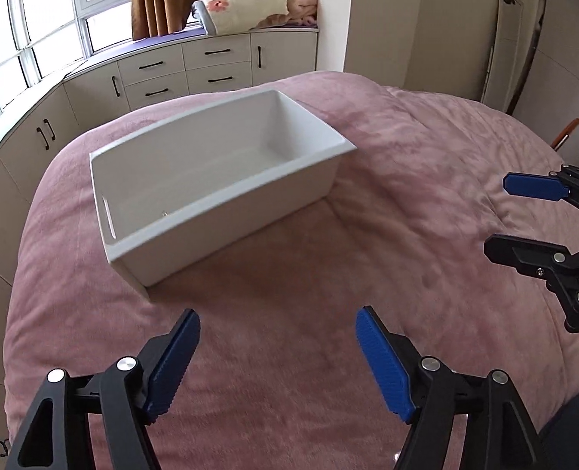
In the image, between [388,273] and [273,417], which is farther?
[388,273]

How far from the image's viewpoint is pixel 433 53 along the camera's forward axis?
3.610ft

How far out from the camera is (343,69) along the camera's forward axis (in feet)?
3.44

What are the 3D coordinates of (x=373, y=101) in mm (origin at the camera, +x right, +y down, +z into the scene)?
(167, -262, 454)

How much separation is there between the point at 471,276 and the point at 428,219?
0.316ft

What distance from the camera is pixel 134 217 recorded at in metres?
0.33

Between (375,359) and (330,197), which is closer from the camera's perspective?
(375,359)

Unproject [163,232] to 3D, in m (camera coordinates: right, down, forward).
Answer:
(-0.107, -0.003, 0.208)

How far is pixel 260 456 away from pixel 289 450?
0.092ft

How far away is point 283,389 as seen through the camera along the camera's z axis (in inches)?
8.85

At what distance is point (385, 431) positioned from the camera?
200mm

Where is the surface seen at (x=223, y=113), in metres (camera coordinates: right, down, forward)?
(-0.092, -0.175, 0.340)

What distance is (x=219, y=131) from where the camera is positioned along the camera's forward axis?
0.36m

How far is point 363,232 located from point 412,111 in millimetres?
442

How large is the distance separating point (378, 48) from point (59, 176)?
131.8 centimetres

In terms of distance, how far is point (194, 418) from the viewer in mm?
197

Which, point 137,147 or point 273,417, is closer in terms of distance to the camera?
point 273,417

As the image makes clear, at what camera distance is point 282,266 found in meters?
0.30

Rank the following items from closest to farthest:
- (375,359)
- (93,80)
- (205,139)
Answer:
(375,359), (205,139), (93,80)

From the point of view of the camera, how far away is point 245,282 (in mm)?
287

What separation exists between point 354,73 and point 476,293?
1166 mm

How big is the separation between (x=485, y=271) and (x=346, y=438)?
0.850ft

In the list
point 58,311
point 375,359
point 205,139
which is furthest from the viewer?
point 205,139
